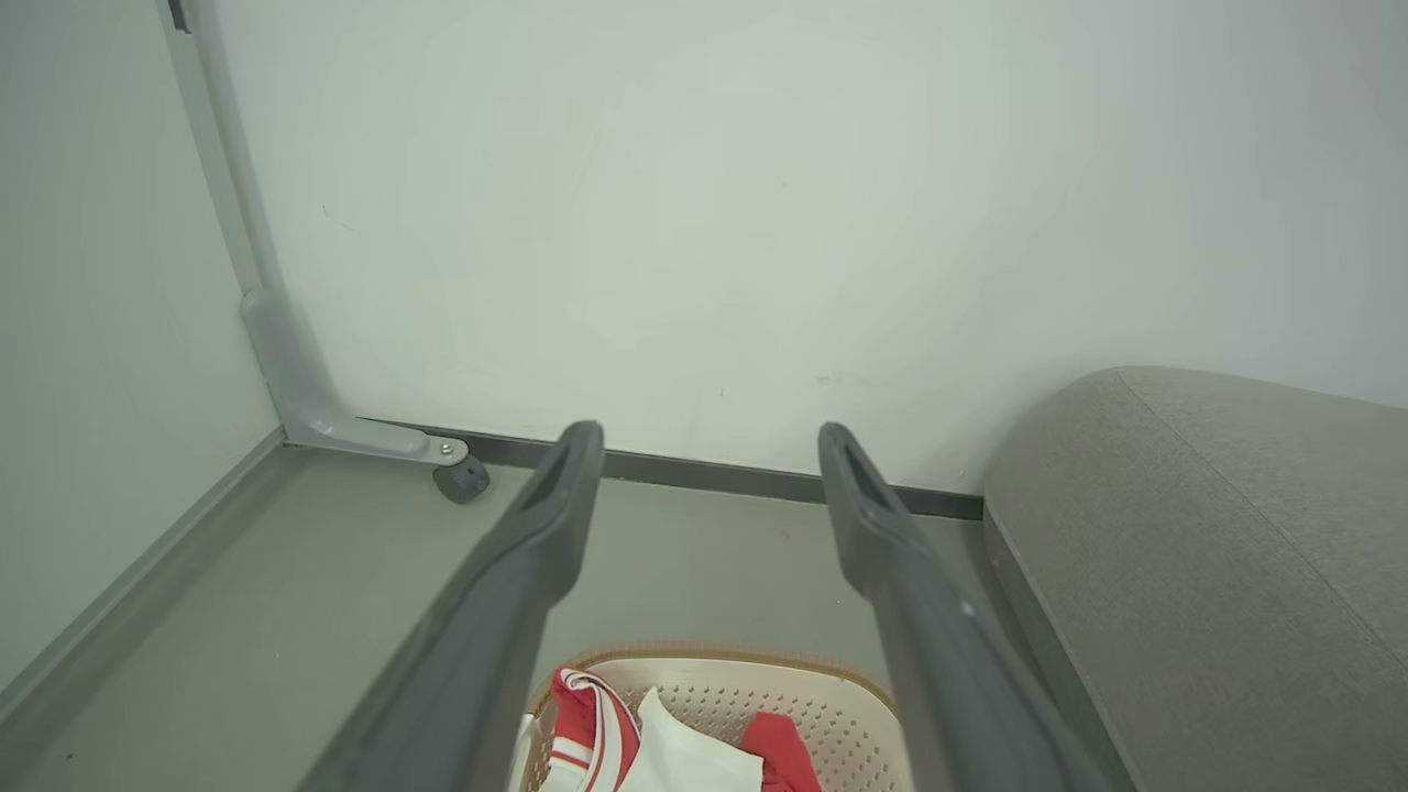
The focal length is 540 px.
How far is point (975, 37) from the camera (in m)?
0.45
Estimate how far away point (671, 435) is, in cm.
71.5
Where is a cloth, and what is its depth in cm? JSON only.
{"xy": [594, 729], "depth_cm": 36.8}
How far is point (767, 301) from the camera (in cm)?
60.1
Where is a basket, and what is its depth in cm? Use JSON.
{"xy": [721, 683], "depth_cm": 45.0}
